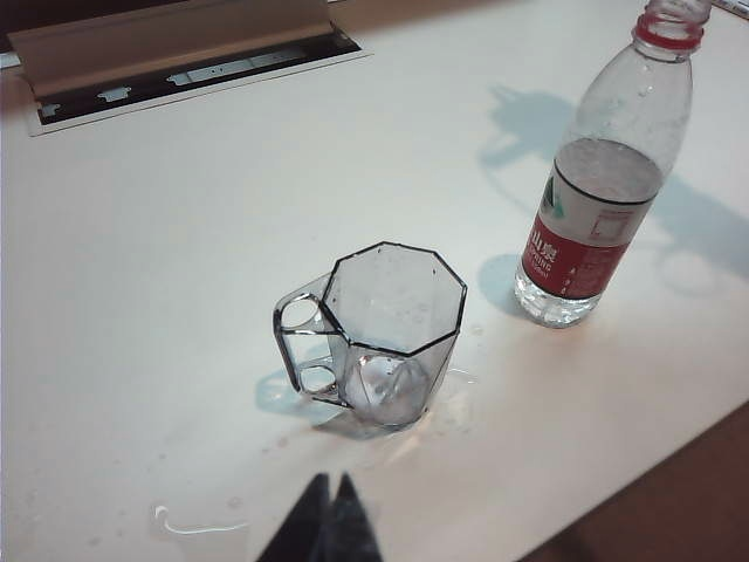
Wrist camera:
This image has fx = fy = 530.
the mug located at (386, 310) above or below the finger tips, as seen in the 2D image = Above.
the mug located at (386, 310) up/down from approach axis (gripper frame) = Down: 0.11 meters.
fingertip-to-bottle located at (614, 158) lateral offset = Right: 0.14 meters.
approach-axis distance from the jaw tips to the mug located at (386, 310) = 0.23 meters.
